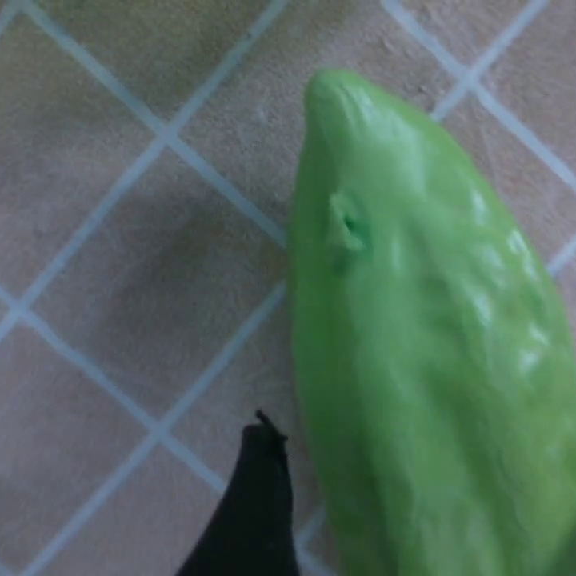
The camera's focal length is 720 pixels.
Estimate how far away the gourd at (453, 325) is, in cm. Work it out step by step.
Physical size ≈ 4.3 cm
Edges: (294, 358), (562, 304)
Size in pixels = √((562 − 294)² + (358 − 304)²) = 273 px
Distance from the camera = focal length × physical size ÷ size in pixels = 720 × 4.3 ÷ 273 = 11.3 cm
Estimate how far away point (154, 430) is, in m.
0.156
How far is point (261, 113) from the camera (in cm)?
14.8
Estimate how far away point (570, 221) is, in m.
0.150
